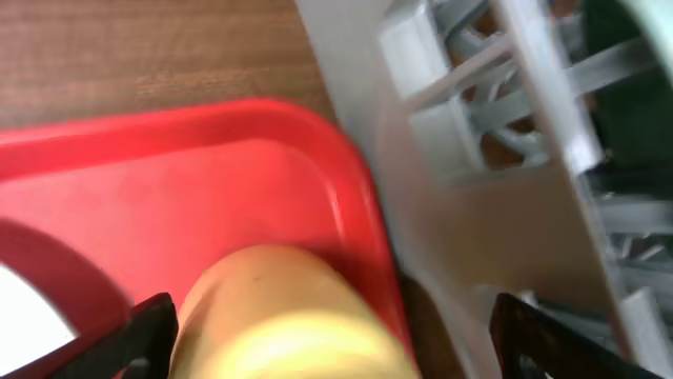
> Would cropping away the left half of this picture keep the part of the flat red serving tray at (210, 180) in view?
no
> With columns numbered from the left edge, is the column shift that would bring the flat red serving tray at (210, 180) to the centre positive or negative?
positive
